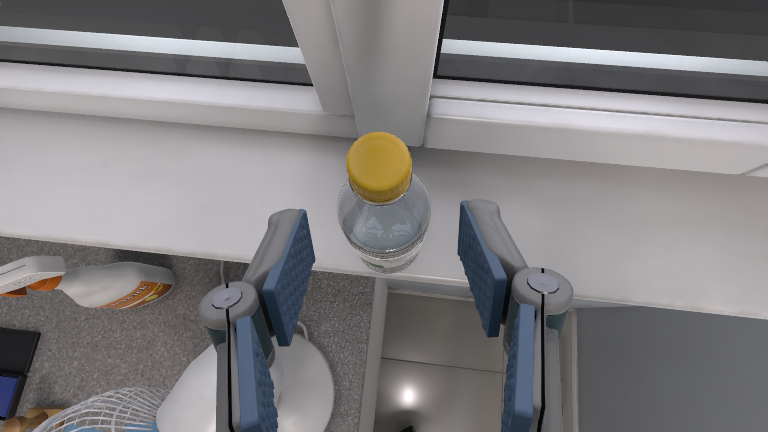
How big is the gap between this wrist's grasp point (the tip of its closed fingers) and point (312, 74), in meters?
0.22

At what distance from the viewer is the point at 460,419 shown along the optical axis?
1450mm

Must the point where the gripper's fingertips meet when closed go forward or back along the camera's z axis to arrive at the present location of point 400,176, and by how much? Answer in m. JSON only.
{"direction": "forward", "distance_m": 0.036}

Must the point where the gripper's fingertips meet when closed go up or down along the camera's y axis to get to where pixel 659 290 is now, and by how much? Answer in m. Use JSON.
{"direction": "down", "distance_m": 0.060}

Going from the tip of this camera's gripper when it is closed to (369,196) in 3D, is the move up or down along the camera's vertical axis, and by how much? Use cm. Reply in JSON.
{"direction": "up", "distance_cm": 2.1}

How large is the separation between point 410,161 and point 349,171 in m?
0.03

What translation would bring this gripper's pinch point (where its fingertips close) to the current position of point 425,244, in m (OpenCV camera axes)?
(0.042, 0.017, 0.247)

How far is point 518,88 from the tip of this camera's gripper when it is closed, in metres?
0.24

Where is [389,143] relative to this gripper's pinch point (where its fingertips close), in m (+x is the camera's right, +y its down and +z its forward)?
(0.002, -0.046, 0.041)

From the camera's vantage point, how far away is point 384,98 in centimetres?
28.8

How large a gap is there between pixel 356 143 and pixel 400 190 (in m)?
0.03

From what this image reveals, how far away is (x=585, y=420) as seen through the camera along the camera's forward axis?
1298 millimetres

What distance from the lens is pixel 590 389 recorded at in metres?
1.29

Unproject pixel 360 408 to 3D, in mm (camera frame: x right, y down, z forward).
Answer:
(-41, 334, 652)

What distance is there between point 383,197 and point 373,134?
0.03 m

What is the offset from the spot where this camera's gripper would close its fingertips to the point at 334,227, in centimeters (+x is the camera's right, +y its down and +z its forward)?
(-5.2, 0.0, 25.4)

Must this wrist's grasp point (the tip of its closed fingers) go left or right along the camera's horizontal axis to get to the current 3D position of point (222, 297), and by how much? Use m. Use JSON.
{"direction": "left", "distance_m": 0.043}

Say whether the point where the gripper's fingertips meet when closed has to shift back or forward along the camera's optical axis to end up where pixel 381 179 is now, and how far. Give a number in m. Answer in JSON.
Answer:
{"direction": "forward", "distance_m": 0.036}

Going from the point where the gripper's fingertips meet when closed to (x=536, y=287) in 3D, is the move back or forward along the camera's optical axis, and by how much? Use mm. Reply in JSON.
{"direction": "back", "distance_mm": 40}

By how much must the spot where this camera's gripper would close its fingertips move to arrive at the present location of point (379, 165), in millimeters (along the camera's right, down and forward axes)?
(-2, -35, 38)
